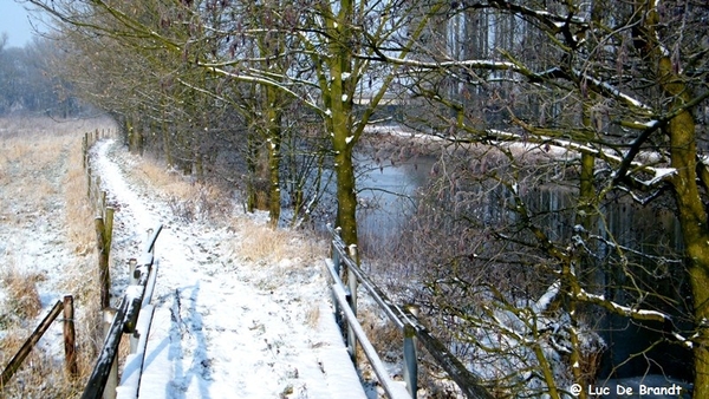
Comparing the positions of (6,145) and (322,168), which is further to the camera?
(6,145)

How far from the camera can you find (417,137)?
6.64m

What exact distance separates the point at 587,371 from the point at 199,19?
7.62m

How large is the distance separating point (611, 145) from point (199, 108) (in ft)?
43.9

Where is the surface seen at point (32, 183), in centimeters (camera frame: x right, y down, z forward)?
(-1130, -56, 1995)

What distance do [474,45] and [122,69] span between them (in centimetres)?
1466

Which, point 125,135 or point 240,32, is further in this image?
point 125,135

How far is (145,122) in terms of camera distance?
26.9 meters

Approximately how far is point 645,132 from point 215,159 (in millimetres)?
16524

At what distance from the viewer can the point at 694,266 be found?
529 cm

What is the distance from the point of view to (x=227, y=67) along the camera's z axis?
373 inches

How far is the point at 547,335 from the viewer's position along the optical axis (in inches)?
294

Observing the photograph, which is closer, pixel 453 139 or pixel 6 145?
pixel 453 139

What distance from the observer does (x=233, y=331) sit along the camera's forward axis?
262 inches

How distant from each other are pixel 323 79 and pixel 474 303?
14.4 feet

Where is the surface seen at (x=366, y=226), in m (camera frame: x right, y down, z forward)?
(0.35, 0.76, 16.19)

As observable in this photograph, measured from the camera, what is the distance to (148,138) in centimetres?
3055

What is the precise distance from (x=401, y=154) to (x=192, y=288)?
4302mm

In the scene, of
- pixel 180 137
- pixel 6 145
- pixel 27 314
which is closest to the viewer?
pixel 27 314

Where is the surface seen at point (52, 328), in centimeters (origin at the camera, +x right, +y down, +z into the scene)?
(-372, 159, 700)

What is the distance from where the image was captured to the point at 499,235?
23.1 ft

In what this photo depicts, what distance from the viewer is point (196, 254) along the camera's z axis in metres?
10.6

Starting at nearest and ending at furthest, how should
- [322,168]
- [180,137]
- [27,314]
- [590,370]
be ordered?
[27,314] < [590,370] < [322,168] < [180,137]
